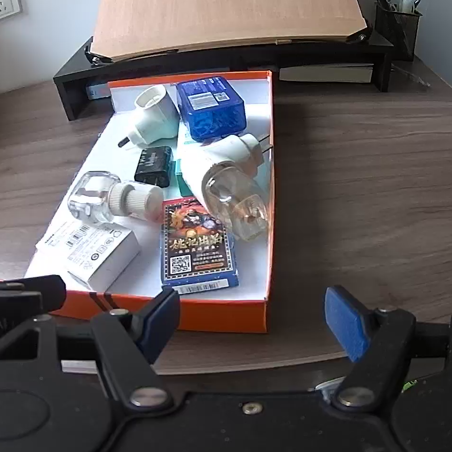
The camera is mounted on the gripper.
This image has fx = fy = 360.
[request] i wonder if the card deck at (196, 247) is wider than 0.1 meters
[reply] No.
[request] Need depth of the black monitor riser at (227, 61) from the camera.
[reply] About 0.460 meters.
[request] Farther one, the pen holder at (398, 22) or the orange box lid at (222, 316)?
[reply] The more distant is the pen holder.
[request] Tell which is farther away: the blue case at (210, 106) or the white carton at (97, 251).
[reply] It would be the blue case.
